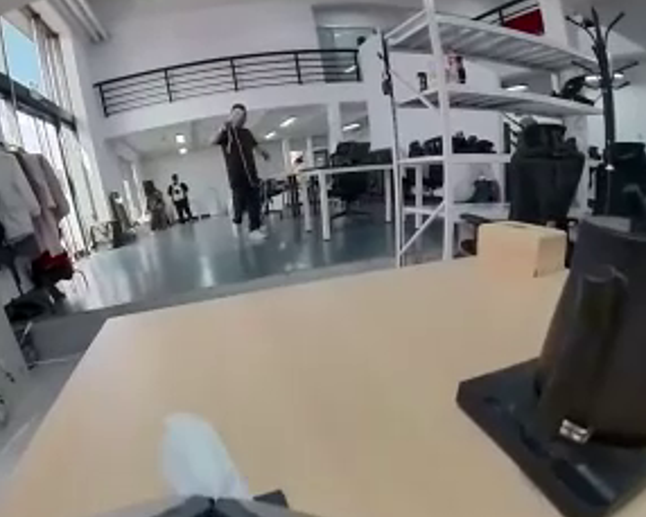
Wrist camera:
**Question:** Camera-wise, the spot at (335, 439) or the spot at (328, 244), which is closer?
**Answer:** the spot at (335, 439)

**Question:** Camera-wise, the spot at (193, 34) or the spot at (75, 77), which is closer?
**Answer:** the spot at (75, 77)

**Question:** Camera-wise, the spot at (213, 37) or the spot at (290, 351), which is closer?
**Answer:** the spot at (290, 351)

**Question:** what is distance of the spot at (507, 326) to the camera
In meters, please.
**Answer:** 0.50 m

